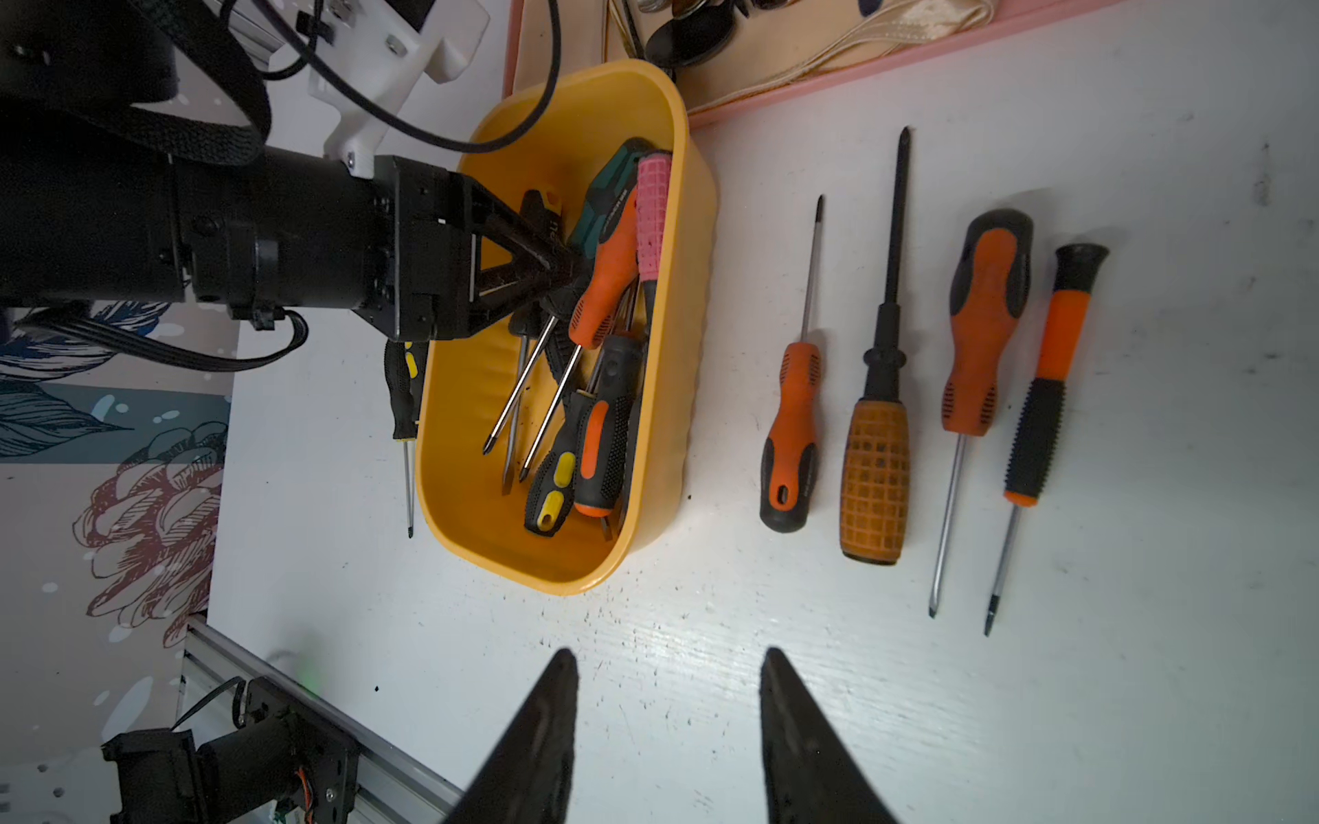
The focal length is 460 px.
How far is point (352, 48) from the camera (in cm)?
18.7
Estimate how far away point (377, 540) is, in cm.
40.2
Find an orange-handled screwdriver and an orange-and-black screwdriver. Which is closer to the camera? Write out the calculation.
Orange-handled screwdriver: at (790, 459), depth ≈ 20.9 cm
Orange-and-black screwdriver: at (1078, 255), depth ≈ 17.3 cm
Depths: 17.3 < 20.9
Answer: orange-and-black screwdriver
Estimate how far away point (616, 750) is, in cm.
27.0
